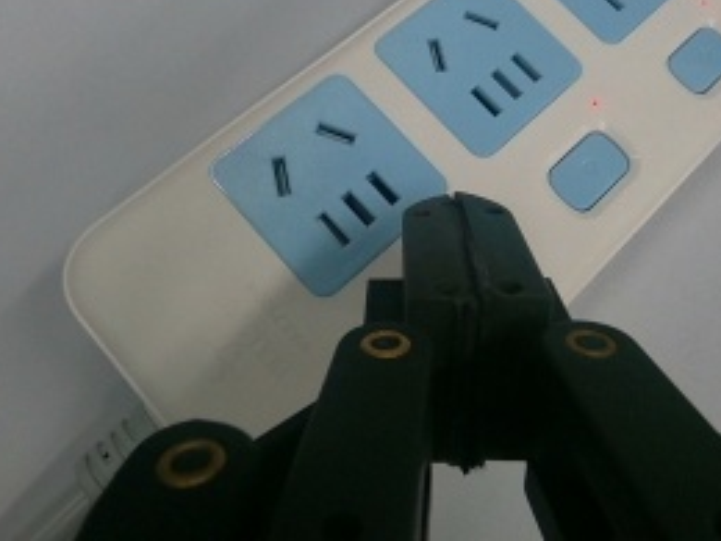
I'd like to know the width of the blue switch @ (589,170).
About 1.1 centimeters across.
